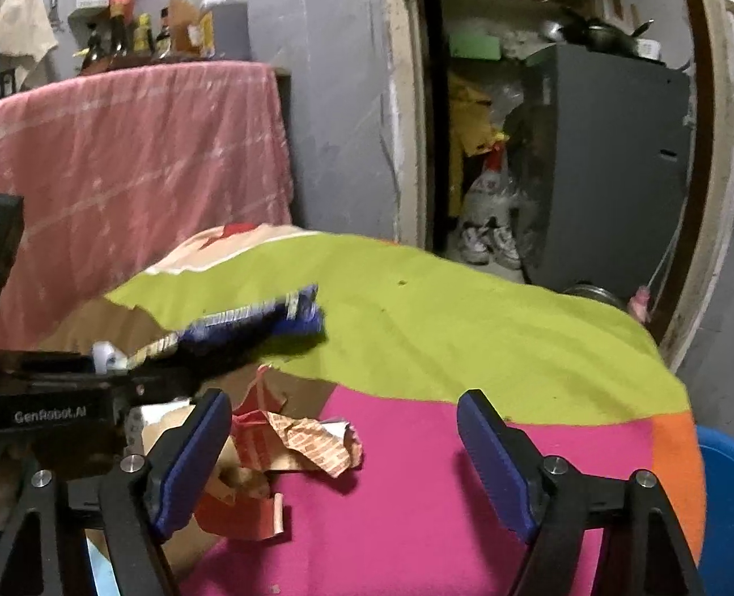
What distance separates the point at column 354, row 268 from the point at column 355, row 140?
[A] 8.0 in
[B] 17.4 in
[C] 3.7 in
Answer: [B]
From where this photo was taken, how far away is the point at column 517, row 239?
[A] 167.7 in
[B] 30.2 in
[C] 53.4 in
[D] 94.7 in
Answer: [C]
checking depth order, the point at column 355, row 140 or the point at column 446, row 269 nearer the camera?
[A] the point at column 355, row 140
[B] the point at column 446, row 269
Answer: [B]
